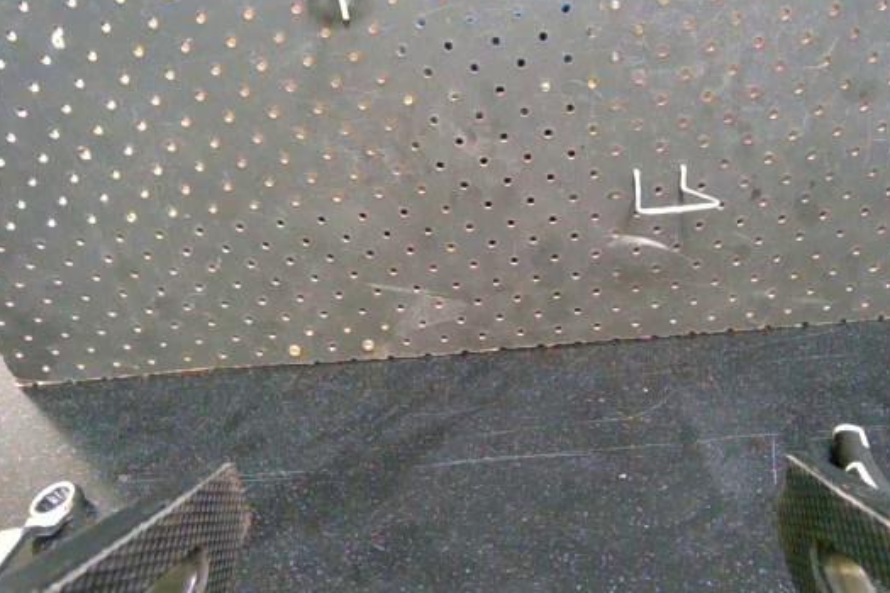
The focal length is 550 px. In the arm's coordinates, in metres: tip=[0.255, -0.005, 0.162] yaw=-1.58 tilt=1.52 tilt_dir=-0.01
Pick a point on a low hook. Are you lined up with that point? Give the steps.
Low hook: pixel (678, 209)
Spot straight below the gripper: below the image
Gap right in the image ≈ 0.093 m
Gap up in the image ≈ 0.256 m
Image right, in the arm's axes = (cos(yaw), sin(yaw)) = (cos(-1.58), sin(-1.58)) = (-0.009, -1.000)
Image up, in the arm's axes = (-sin(yaw), cos(yaw)) = (1.000, -0.009)
Move = gap right × image right + gap up × image up = 0.093 × (-0.009, -1.000) + 0.256 × (1.000, -0.009) = (0.255, -0.095) m
Target = tip + move = (0.255, -0.005) + (0.255, -0.095) = (0.510, -0.100) m
Length of the move = √(0.255² + (-0.095)²) = 0.272 m
Lined up (within 0.02 m)? 0.272 ≥ 0.02, so no
